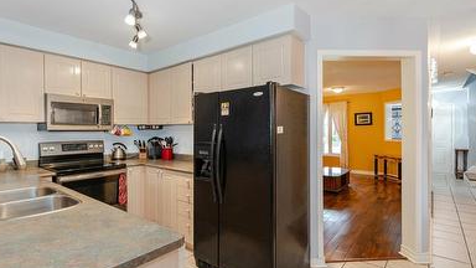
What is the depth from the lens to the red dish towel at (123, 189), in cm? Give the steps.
Edge pixels: (122, 173), (122, 205)
Actual size parallel to the image plane ≈ 38.4 cm
Size in the image = 205 − 173 = 32 px
Focal length ≈ 260 px
Distance from the camera = focal length × actual size ÷ size in the image = 260 × 38.4 ÷ 32 = 312.0 cm
